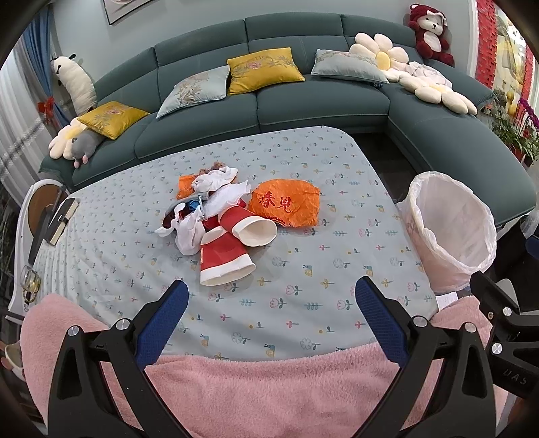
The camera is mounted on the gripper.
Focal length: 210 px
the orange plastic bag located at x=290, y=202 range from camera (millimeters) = 379
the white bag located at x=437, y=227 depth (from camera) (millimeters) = 445
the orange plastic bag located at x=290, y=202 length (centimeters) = 12.9
